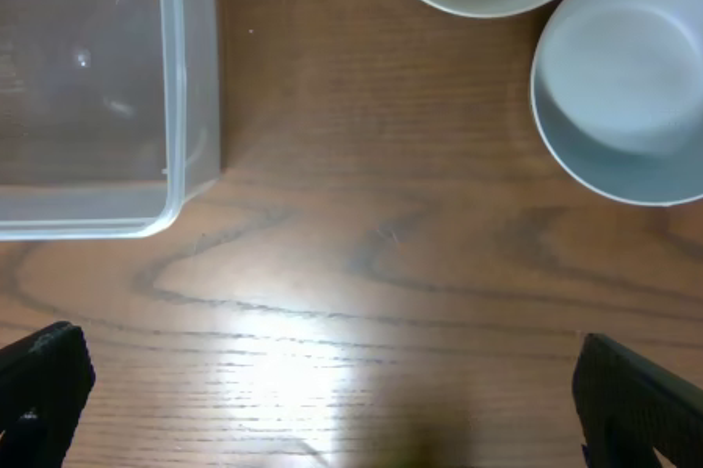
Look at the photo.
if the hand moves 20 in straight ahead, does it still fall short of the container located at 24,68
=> No
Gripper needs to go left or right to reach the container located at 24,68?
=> left
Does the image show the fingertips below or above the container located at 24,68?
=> Below
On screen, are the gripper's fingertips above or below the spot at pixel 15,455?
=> Above
